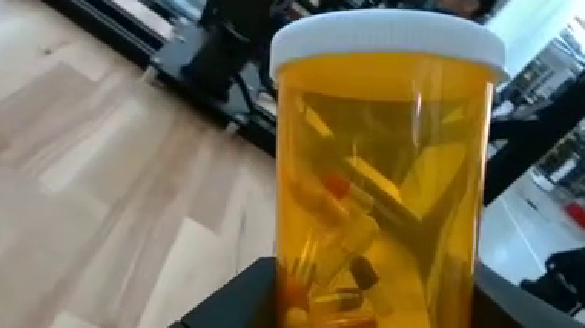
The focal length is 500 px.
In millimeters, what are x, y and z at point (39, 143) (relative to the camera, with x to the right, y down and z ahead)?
(-189, -15, 387)

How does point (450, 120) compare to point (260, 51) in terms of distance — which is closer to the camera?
point (450, 120)

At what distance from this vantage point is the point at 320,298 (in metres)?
0.09

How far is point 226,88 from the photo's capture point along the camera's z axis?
1.968 feet

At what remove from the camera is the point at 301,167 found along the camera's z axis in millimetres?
90

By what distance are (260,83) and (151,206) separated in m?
0.30

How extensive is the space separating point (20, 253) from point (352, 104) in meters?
0.28

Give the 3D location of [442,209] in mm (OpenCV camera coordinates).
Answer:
(26, 8, 84)

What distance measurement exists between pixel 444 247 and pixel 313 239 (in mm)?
23

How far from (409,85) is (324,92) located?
14 mm

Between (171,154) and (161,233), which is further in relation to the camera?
(171,154)

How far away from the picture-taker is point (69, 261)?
32.0 centimetres

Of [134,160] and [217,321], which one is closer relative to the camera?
[217,321]

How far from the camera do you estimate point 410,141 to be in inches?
3.26

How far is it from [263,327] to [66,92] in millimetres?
432

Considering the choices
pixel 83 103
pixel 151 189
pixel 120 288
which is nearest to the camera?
pixel 120 288

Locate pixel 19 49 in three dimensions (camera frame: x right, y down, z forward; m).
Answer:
(-0.241, -0.100, 0.464)

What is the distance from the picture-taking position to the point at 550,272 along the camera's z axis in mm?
736

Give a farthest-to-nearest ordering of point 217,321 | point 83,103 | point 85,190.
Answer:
point 83,103 > point 85,190 > point 217,321

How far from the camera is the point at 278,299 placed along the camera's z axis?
0.09 meters

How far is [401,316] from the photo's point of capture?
83mm

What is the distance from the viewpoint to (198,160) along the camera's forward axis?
512 millimetres

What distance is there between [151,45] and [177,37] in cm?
6.1
